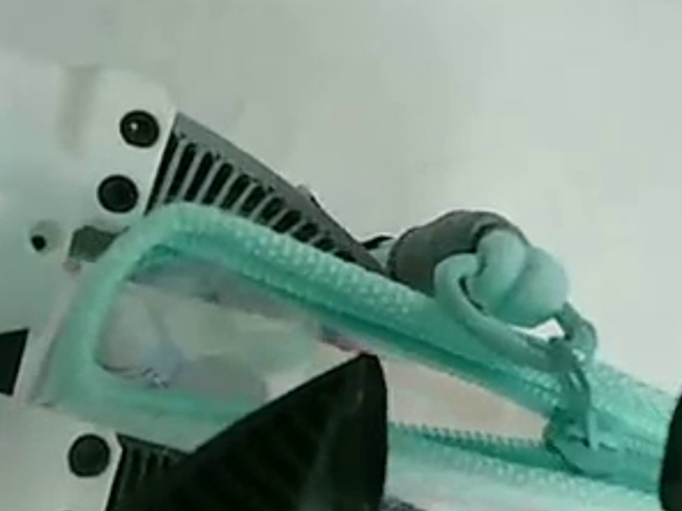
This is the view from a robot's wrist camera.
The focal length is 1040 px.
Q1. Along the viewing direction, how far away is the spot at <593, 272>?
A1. Approximately 38.1 cm.

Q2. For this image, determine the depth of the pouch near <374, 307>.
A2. Approximately 15.4 cm.

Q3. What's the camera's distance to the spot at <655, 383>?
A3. Approximately 38.5 cm.

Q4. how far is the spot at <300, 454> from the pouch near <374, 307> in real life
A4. Approximately 4.6 cm.

